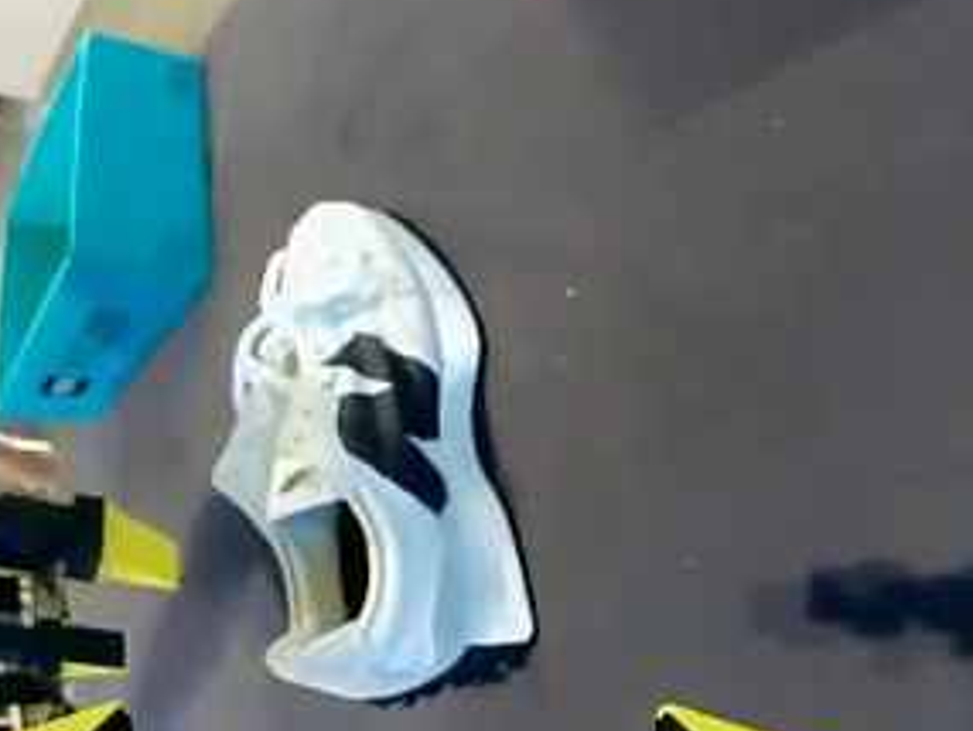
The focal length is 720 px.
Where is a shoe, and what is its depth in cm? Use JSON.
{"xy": [353, 462], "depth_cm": 32.4}
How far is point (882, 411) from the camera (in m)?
0.224
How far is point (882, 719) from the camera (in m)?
0.215
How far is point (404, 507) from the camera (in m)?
0.326
